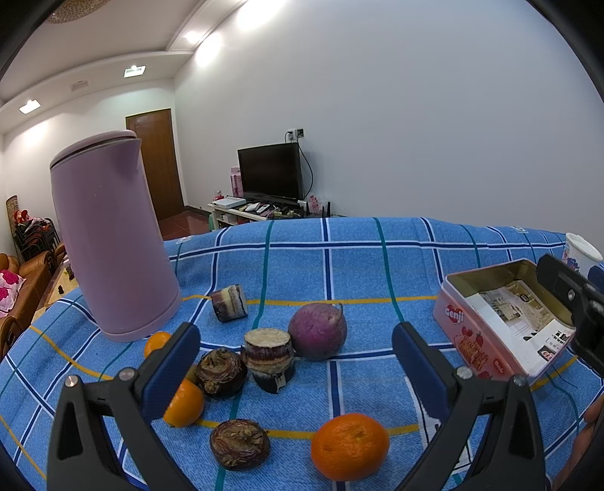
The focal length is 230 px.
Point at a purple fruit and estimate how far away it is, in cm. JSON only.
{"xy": [317, 329], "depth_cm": 17.2}
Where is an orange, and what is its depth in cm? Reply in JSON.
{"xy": [185, 408], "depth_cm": 12.8}
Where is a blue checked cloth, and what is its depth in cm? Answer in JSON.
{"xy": [286, 263], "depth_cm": 29.7}
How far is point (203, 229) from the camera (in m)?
3.05
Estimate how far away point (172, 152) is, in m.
3.51
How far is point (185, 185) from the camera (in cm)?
376.2
